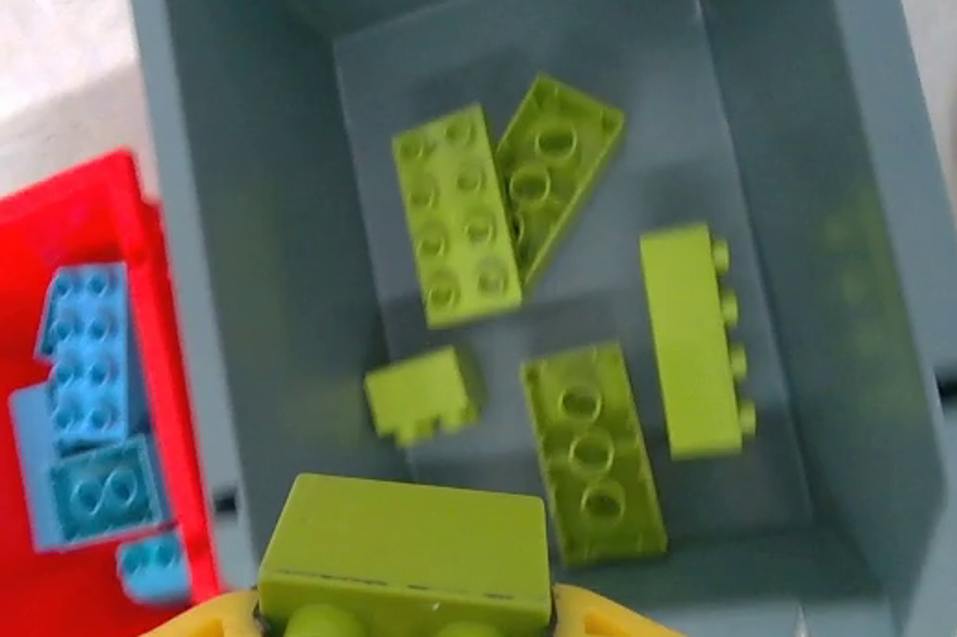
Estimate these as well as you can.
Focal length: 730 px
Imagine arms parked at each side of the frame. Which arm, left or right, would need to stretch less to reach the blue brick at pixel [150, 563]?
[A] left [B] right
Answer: [A] left
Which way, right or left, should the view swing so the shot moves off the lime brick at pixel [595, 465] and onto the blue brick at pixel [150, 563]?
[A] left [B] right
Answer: [A] left
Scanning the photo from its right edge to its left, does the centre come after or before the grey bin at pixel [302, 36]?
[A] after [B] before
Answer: [B] before
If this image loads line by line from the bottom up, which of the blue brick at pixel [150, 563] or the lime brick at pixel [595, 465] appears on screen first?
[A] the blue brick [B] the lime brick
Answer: [A] the blue brick
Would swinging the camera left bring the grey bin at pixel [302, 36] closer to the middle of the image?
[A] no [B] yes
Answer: [B] yes
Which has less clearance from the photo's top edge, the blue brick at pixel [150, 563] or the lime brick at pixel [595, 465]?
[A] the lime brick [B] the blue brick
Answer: [A] the lime brick
